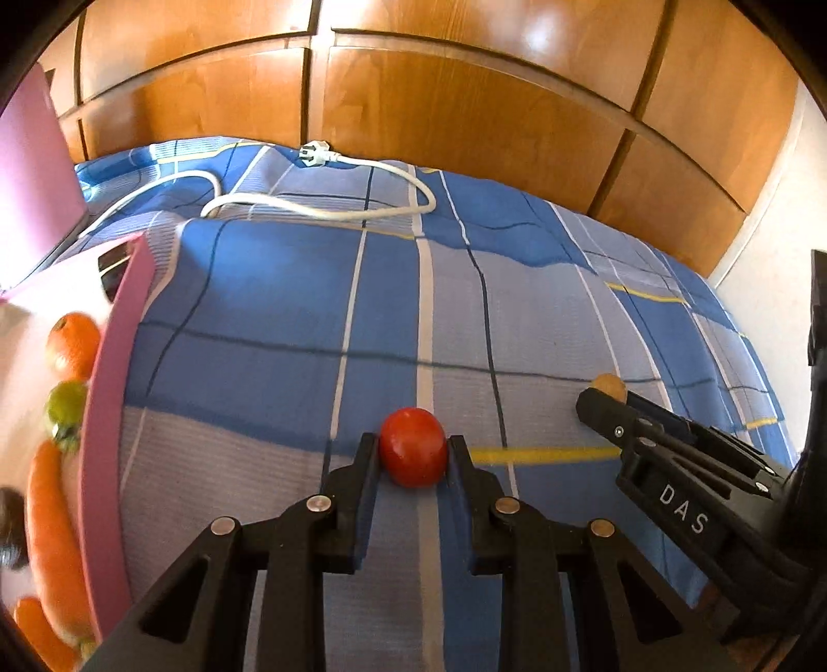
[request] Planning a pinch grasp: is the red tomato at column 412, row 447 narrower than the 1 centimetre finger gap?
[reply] no
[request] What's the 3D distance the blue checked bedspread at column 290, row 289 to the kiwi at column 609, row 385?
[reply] Estimated: 18.1 centimetres.
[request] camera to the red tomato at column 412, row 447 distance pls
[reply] Approximately 10.8 centimetres.
